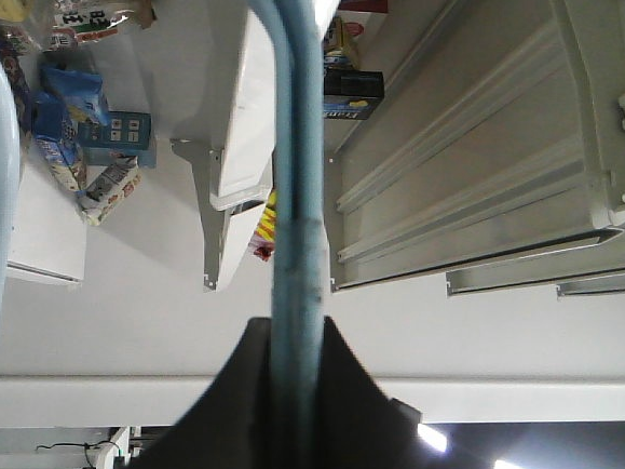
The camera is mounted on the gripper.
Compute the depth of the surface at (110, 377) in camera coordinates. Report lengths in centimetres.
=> 128.0 cm
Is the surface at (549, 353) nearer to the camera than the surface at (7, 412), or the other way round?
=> the surface at (7, 412)
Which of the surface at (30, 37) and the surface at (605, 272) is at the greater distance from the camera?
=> the surface at (605, 272)
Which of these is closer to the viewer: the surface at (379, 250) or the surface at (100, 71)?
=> the surface at (100, 71)
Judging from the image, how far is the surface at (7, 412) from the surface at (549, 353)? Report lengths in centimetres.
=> 138.8 cm
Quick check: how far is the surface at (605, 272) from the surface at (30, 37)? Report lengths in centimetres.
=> 85.5 cm
